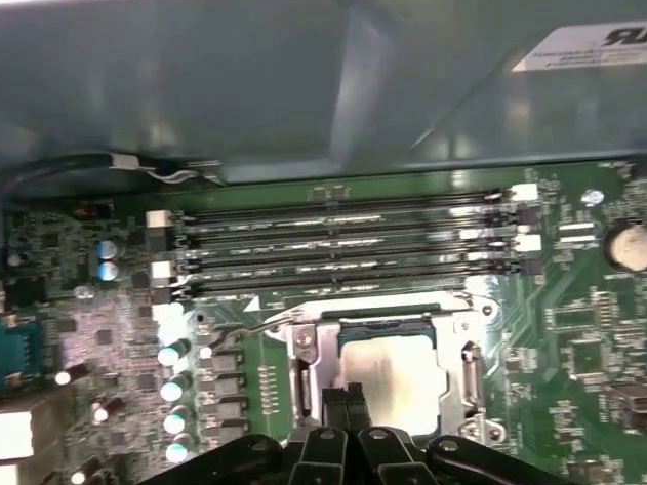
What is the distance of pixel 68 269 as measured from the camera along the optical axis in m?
0.175

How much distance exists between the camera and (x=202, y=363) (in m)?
0.176

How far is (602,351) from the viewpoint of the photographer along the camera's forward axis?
183mm

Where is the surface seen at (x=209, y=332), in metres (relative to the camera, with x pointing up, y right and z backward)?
(-0.039, -0.050, -0.176)

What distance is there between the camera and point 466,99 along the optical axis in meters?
0.096

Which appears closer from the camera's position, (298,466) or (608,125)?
(298,466)

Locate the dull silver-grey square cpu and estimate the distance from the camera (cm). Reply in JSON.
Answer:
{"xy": [393, 376], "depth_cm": 17.2}

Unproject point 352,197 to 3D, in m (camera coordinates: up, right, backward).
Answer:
(0.020, 0.012, -0.178)

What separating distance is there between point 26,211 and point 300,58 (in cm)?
16.1

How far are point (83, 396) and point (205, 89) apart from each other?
0.157 m

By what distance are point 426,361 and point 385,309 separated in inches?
1.09

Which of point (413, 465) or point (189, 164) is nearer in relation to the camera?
point (413, 465)

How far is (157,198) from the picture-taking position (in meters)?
0.177

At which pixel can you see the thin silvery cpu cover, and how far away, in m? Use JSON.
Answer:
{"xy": [304, 356], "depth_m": 0.175}

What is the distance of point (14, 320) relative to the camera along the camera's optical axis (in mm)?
170

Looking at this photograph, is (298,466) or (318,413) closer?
(298,466)

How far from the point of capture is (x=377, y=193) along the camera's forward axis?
17.8 centimetres

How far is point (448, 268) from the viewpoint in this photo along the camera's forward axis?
0.178 meters

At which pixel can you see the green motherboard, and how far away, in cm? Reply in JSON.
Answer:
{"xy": [568, 356], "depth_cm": 18.2}
